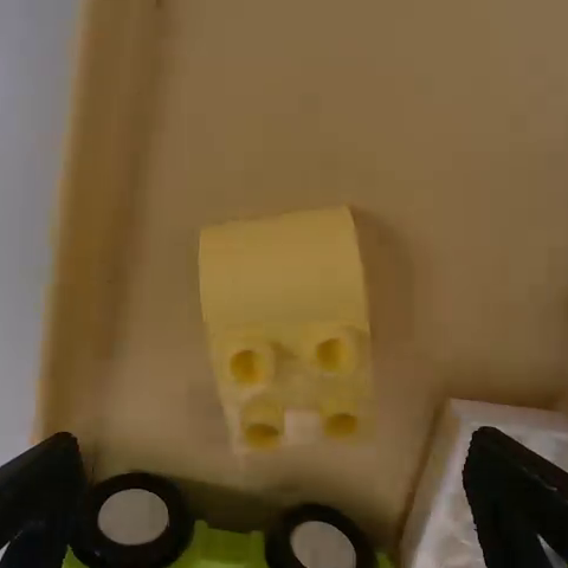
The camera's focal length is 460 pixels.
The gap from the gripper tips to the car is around 0.05 m.
